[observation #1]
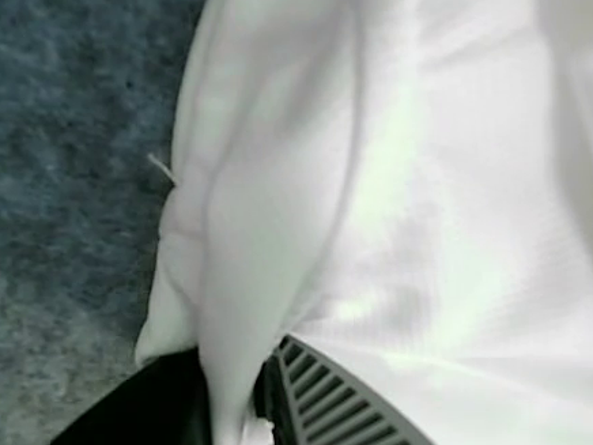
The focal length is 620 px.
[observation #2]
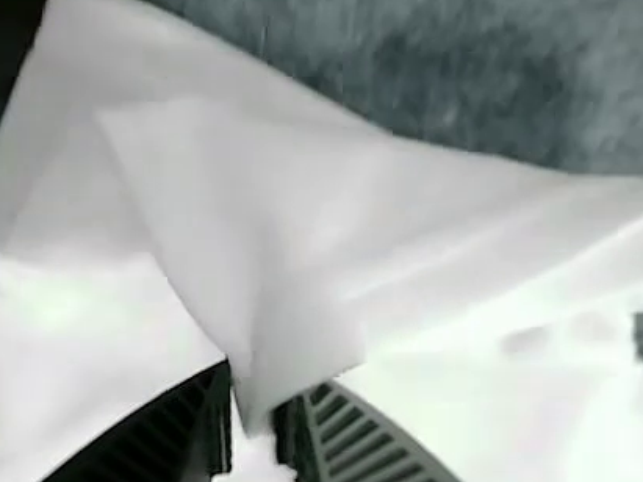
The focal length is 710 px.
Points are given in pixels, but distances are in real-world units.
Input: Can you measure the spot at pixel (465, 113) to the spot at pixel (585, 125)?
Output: 25 millimetres
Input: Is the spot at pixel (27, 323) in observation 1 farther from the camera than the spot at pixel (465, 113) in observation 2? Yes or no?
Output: no
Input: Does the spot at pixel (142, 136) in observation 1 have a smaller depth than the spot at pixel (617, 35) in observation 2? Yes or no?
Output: yes
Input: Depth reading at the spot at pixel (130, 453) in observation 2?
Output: 103 millimetres
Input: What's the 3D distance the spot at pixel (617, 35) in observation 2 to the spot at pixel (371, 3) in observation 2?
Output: 49 millimetres
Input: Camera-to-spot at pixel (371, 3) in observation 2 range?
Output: 140 millimetres
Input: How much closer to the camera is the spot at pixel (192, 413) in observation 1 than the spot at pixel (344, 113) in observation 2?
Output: 30 millimetres
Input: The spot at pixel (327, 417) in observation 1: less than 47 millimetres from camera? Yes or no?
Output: no
